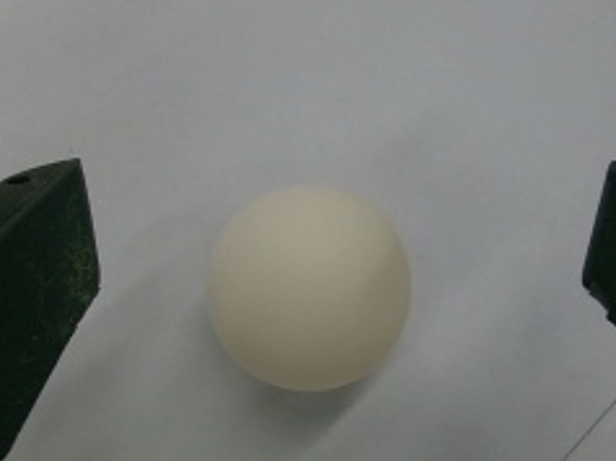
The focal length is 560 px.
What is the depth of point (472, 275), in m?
0.137
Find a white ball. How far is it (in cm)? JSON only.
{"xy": [311, 281], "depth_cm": 9.4}
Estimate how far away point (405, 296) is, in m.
0.104
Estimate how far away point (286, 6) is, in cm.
15.5
